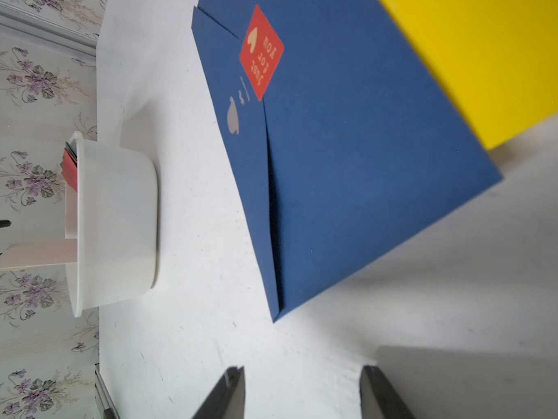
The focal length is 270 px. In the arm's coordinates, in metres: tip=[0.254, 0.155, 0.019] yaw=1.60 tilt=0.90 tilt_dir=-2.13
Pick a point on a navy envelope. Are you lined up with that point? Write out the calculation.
Navy envelope: at (356, 154)
Going straight down, the gripper lands at: (335, 363)
Gap right in the image ≈ 0.015 m
Gap up in the image ≈ 0.074 m
Image right, in the arm's axes = (cos(yaw), sin(yaw)) = (cos(1.60), sin(1.60)) = (-0.029, 1.000)
Image up, in the arm's axes = (-sin(yaw), cos(yaw)) = (-1.000, -0.029)
Move = gap right * image right + gap up * image up = 0.015 * (-0.029, 1.000) + 0.074 * (-1.000, -0.029) = (-0.074, 0.013) m
Target = tip + move = (0.254, 0.155) + (-0.074, 0.013) = (0.180, 0.168) m
Length of the move = sqrt((-0.074)^2 + 0.013^2) = 0.075 m
Lined up (within 0.02 m)? 0.075 >= 0.02, so no
